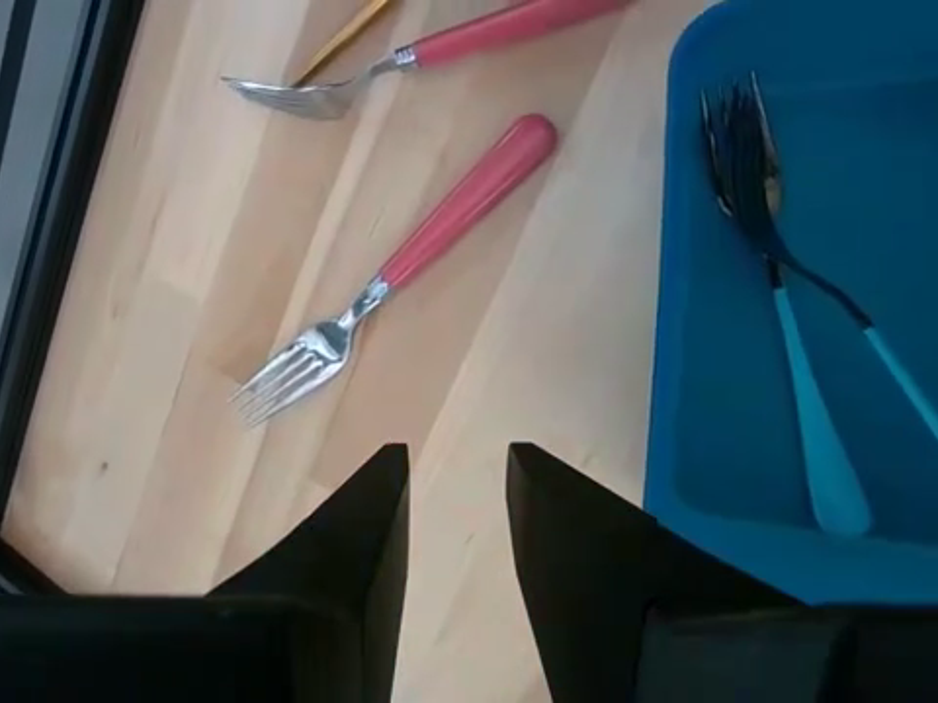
As pictured, are the gripper fingers to the right or the left of the fork @ <309, 360>? right
in this photo, which way does the fork @ <309, 360> have to slide to end up at the blue bin @ <888, 75>: right or left? right
Starting from the fork @ <309, 360>, which way in the image do you go to reach the blue bin @ <888, 75>: up or down? up
Judging by depth from the camera, is the fork @ <309, 360> closer or farther than the blue bin @ <888, 75>? farther
